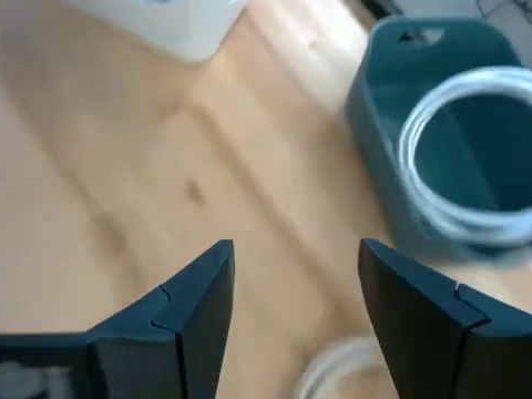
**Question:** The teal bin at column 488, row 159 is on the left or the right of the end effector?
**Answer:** right

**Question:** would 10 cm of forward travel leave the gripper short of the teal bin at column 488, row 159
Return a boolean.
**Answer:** true

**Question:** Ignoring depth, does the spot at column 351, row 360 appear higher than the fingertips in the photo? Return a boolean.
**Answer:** false

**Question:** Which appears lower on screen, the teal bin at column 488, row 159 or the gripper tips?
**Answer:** the gripper tips

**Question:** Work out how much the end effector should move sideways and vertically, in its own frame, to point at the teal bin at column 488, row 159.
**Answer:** 19.8 cm right, then 3.0 cm down

